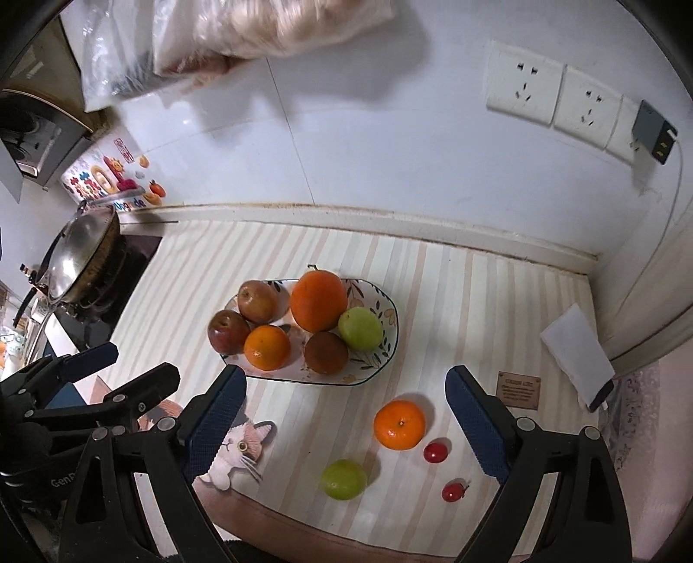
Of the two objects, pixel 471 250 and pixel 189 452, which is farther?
pixel 471 250

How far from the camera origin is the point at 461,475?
26.2cm

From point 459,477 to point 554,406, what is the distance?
6.82 inches

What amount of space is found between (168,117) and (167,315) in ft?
1.290

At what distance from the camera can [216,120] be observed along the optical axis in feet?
1.096

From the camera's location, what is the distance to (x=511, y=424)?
0.068 m

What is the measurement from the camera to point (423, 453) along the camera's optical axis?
27.8cm

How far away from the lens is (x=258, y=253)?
0.499m

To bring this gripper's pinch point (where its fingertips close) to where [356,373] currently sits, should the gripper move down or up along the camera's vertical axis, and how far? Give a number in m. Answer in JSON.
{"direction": "down", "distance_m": 0.067}

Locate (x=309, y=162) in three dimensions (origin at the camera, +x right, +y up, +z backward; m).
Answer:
(-0.055, 0.208, -0.385)

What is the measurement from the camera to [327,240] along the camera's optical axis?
485 millimetres

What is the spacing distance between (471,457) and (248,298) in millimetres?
375

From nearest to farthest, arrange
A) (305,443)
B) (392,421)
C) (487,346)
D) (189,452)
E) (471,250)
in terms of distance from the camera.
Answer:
(189,452), (392,421), (305,443), (487,346), (471,250)

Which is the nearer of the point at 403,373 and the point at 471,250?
the point at 403,373

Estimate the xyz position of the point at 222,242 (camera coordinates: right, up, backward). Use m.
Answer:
(-0.267, 0.112, -0.535)

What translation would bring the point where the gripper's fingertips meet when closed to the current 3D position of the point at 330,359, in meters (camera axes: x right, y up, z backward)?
(-0.018, -0.043, -0.192)

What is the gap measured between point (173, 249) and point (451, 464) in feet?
2.336

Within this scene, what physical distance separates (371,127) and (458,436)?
0.421 metres

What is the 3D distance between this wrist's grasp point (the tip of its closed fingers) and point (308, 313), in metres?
0.213

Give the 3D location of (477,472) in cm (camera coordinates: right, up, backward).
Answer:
(17.2, -23.1, -25.9)

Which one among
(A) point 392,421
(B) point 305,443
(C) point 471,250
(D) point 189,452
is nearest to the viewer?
(D) point 189,452

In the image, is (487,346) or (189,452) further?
(487,346)

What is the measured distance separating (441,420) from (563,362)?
213 millimetres

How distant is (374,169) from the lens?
36.9 cm

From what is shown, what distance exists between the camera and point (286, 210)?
48.8 centimetres

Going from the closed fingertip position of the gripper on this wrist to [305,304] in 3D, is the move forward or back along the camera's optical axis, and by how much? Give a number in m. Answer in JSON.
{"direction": "forward", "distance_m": 0.206}

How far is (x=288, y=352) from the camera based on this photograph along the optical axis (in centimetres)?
35.4
